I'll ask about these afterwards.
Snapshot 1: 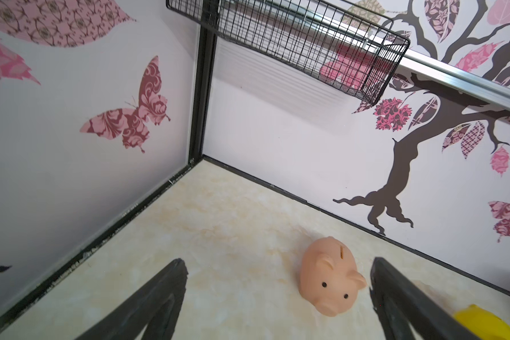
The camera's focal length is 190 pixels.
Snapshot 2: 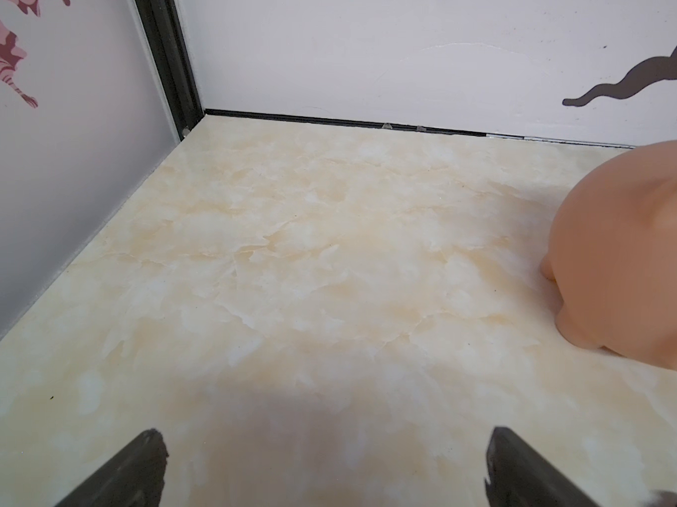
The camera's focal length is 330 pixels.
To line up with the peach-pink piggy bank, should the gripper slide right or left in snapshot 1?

Right

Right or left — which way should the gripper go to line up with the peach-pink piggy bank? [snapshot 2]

Right

